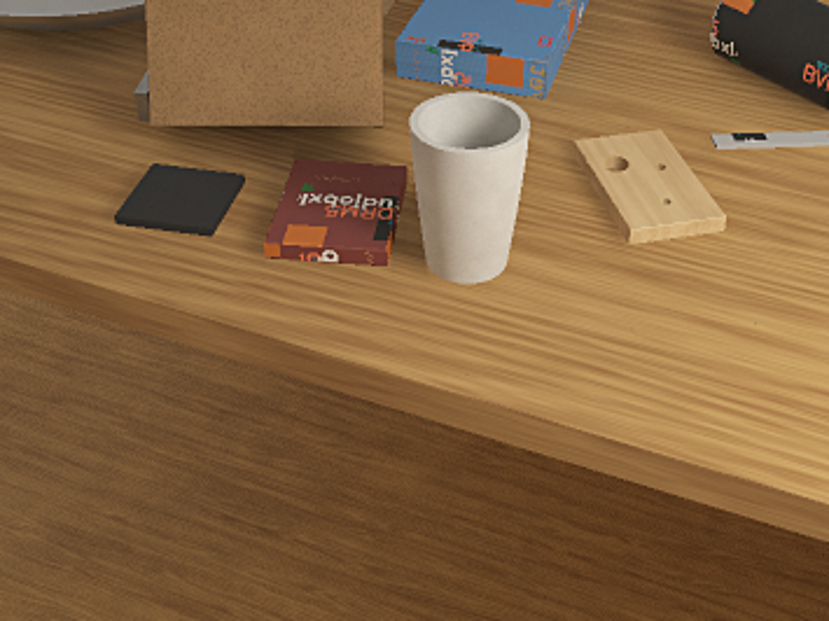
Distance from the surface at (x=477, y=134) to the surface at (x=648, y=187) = 13.3cm
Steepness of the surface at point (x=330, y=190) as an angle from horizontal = 0 degrees
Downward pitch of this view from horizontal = 39 degrees
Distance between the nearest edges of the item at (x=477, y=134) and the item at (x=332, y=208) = 2.0cm
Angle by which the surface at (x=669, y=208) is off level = 1 degree
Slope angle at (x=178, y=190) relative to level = 0 degrees
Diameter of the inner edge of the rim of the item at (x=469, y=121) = 5.7cm
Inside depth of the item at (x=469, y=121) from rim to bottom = 9.3cm
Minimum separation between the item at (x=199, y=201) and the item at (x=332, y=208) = 3.1cm
